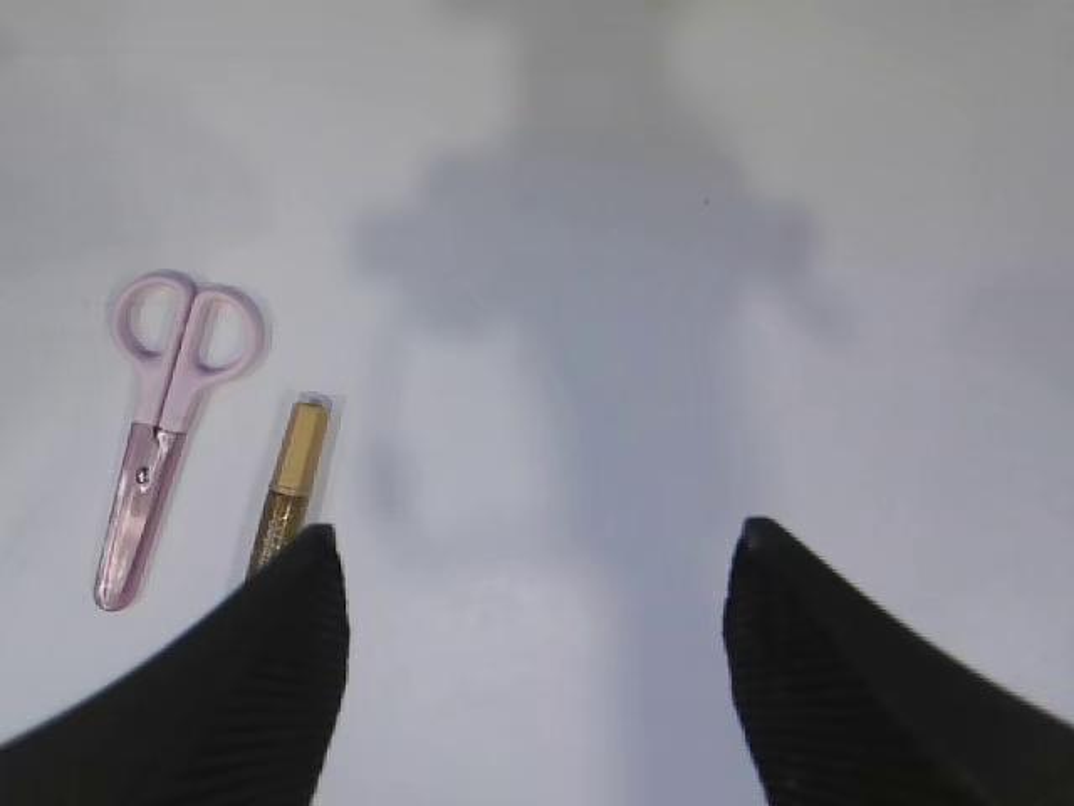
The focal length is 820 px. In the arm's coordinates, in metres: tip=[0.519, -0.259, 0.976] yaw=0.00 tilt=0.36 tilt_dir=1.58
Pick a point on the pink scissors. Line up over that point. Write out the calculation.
Pink scissors: at (160, 429)
Spot straight below the gripper: (525, 404)
Error right in the picture ≈ -0.132 m
Error up in the picture ≈ -0.008 m
Picture right, in the arm's axes = (cos(yaw), sin(yaw)) = (cos(0.00), sin(0.00)) = (1.000, 0.000)
Picture up, in the arm's axes = (-sin(yaw), cos(yaw)) = (0.000, 1.000)
Move = error right × picture right + error up × picture up = -0.132 × (1.000, 0.000) + (-0.008) × (0.000, 1.000) = (-0.132, -0.008) m
Goal = tip + move = (0.519, -0.259) + (-0.132, -0.008) = (0.387, -0.267) m
Length of the move = √((-0.132)² + (-0.008)²) = 0.132 m
Lined up before the move (within 0.02 m)? 0.132 ≥ 0.02, so no
